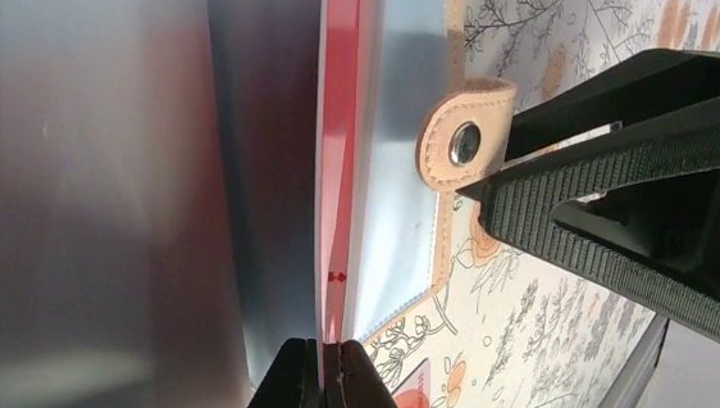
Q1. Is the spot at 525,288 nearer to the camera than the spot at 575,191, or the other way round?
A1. Closer: the spot at 575,191

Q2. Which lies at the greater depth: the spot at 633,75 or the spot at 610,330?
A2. That's the spot at 610,330.

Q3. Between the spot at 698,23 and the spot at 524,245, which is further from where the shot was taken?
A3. I'd go with the spot at 698,23.

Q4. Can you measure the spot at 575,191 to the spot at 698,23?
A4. 0.360m or so.

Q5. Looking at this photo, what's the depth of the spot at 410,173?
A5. 0.140m or so.

